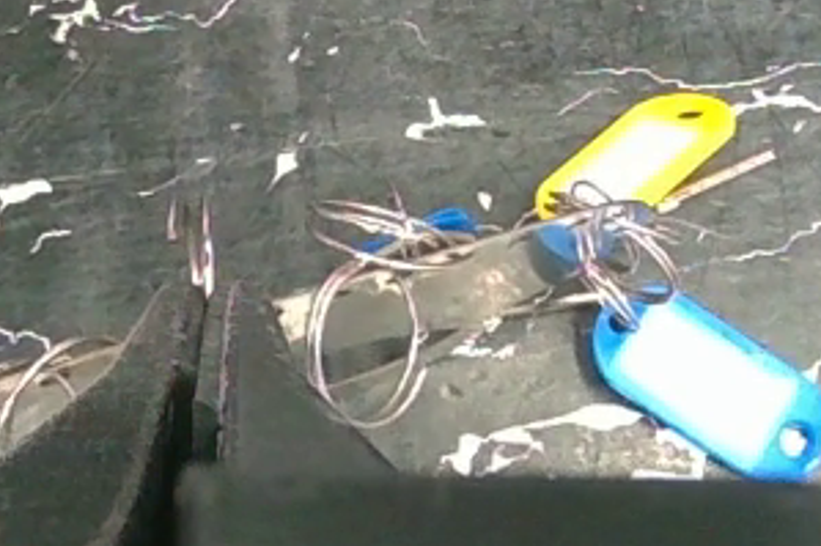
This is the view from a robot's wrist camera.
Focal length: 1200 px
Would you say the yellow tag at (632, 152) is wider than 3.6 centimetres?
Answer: Nope
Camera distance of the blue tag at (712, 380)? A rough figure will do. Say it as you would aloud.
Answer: Twenty-two centimetres
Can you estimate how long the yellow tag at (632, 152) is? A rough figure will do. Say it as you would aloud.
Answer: Four centimetres
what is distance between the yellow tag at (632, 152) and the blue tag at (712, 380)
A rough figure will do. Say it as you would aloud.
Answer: Five centimetres
